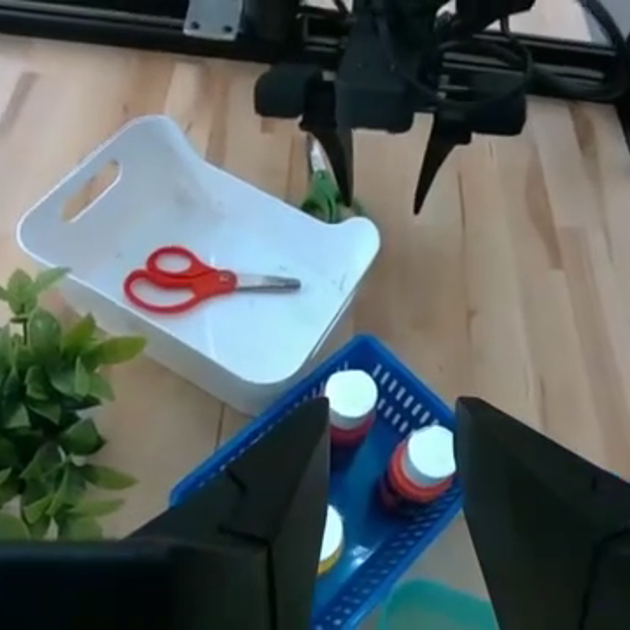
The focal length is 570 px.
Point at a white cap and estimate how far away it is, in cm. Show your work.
Pixel: (427, 462)
Edges: (425, 428), (431, 485)
Span in the image = √((431 − 425)² + (485 − 428)²) = 57 px
True span ≈ 2.8 cm
Depth = focal length × true span / span in the image = 570 × 2.8 / 57 = 28.0 cm
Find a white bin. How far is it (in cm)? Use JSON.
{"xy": [240, 343], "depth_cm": 39.7}
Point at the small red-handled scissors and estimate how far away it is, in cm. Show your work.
Pixel: (209, 280)
Edges: (126, 279), (296, 279)
Span in the image = 296 − 126 = 170 px
True span ≈ 12.1 cm
Depth = focal length × true span / span in the image = 570 × 12.1 / 170 = 40.6 cm
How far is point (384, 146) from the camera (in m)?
0.521
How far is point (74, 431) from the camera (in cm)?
25.0
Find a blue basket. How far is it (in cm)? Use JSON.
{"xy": [384, 532], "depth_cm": 35.2}
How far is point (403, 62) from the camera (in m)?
0.331
